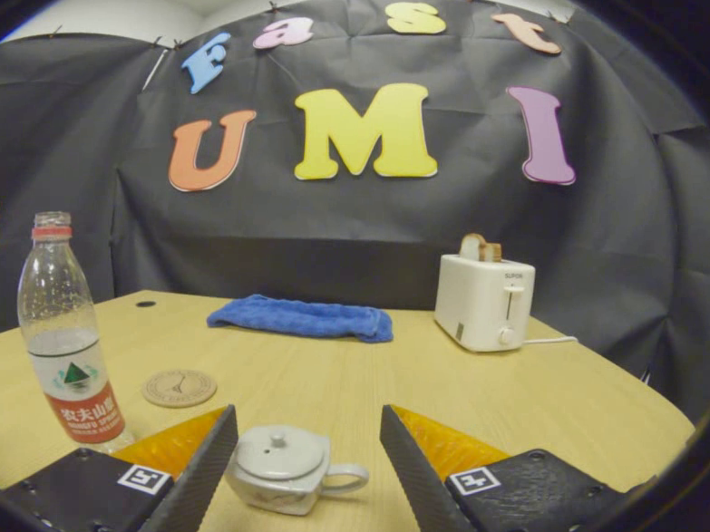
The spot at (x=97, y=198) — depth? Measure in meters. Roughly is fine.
approx. 0.70 meters
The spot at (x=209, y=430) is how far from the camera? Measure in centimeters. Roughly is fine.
approx. 10 centimeters
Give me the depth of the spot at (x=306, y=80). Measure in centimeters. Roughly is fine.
approx. 70 centimeters
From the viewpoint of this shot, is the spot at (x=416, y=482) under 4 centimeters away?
no
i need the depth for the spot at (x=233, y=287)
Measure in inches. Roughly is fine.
approx. 29 inches
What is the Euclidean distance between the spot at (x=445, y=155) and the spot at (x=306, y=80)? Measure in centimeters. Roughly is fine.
approx. 50 centimeters
